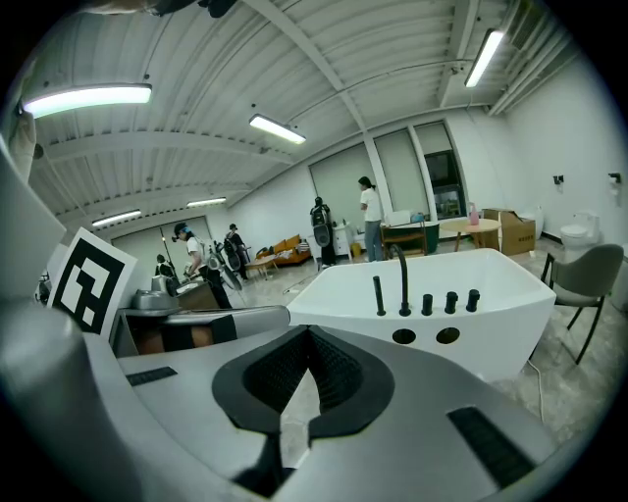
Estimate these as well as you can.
### Give me the depth of the surface at x=438, y=237. Report lengths in meters.
2.09

### Give me the depth of the surface at x=277, y=272. Report lengths in meters.
3.72

### Give me the depth of the surface at x=332, y=323. Report lengths in meters.
0.69

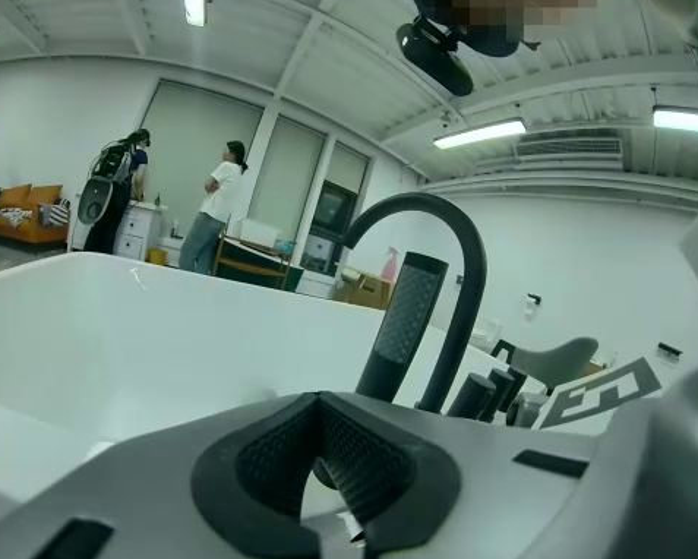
### Give me the depth of the surface at x=313, y=100. Report lengths in meters.
2.49

### Give me the depth of the surface at x=509, y=250. Report lengths in meters.
2.82

### Give me the depth of the surface at x=135, y=212. Report lengths in meters.
1.54

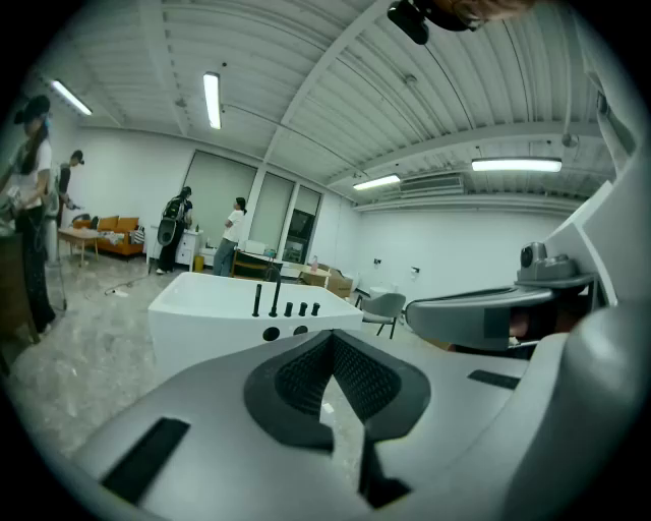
### Give me the depth of the surface at x=298, y=266. Report lengths in meters.
2.05

### Give me the depth of the surface at x=446, y=225. Report lengths in meters.
2.68

### Give me the depth of the surface at x=401, y=170. Report lengths in meters.
2.52

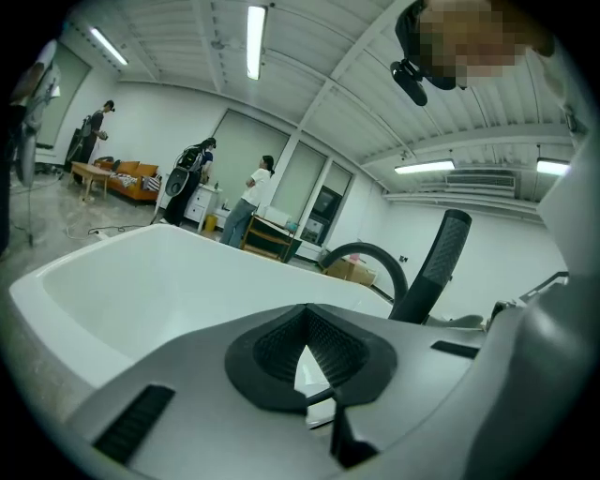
### Give me the depth of the surface at x=275, y=228. Report lengths in meters.
2.26

### Give me the depth of the surface at x=293, y=260. Report lengths in meters.
3.02

### Give me the depth of the surface at x=310, y=183. Report lengths in meters.
3.15

